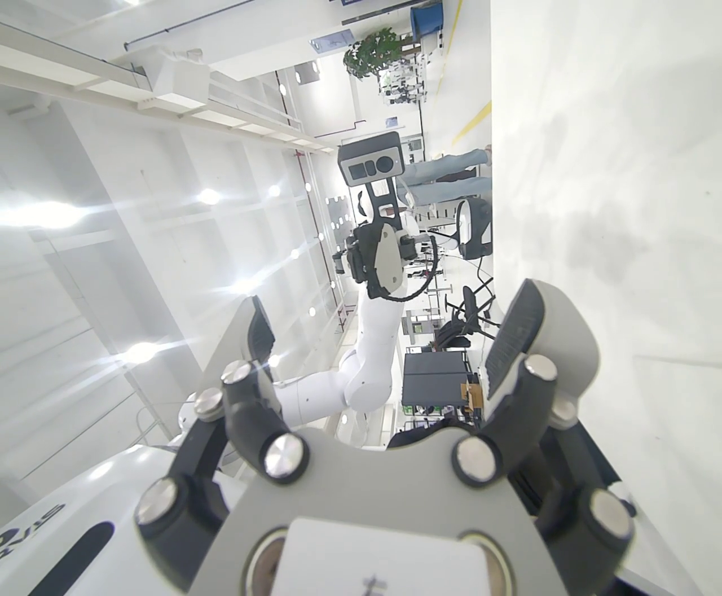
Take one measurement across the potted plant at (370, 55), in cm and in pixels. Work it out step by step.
True span ≈ 109.0 cm
Endpoints: (347, 69), (401, 37)
Span in the image = √((401 − 347)² + (69 − 37)²) = 63 px
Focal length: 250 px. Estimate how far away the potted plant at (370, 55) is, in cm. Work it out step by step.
Depth = focal length × true span ÷ span in the image = 250 × 109.0 ÷ 63 = 432.5 cm
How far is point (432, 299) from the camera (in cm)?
538.6
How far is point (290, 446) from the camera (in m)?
0.059
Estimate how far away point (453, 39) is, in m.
3.335
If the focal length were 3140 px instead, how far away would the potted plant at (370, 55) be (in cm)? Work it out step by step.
Depth = focal length × true span ÷ span in the image = 3140 × 109.0 ÷ 63 = 5432.7 cm
